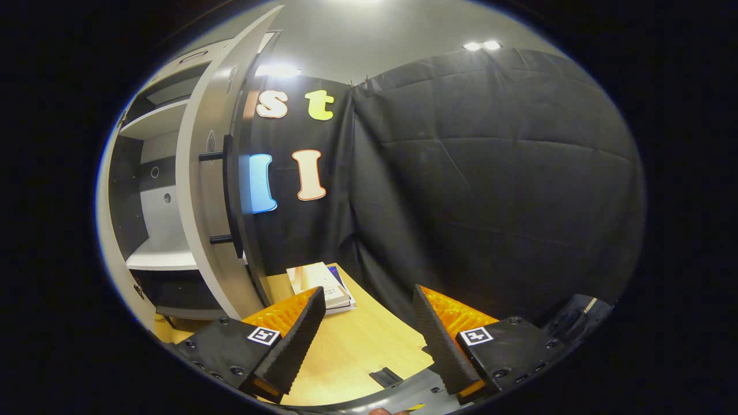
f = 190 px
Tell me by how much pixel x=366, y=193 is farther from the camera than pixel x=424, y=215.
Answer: 24.1 centimetres
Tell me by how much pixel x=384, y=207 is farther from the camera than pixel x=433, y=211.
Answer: 22.5 centimetres
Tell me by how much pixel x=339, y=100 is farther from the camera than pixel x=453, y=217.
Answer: 34.7 centimetres
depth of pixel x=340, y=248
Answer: 110.4 centimetres
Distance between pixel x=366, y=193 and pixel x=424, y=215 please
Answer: 37.2 centimetres
